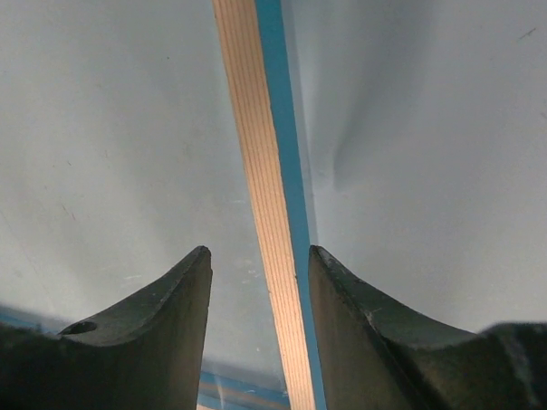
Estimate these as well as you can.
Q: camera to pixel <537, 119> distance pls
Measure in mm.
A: It's about 122 millimeters away.
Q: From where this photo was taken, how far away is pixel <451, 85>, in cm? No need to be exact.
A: 13 centimeters, roughly.
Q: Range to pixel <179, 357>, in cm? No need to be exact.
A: It's 9 centimeters away.
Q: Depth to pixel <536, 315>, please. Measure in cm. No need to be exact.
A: 15 centimeters.
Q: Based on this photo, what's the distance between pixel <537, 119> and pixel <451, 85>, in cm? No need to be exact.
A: Straight line: 3 centimeters.
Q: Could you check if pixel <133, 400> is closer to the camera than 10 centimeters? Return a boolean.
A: True
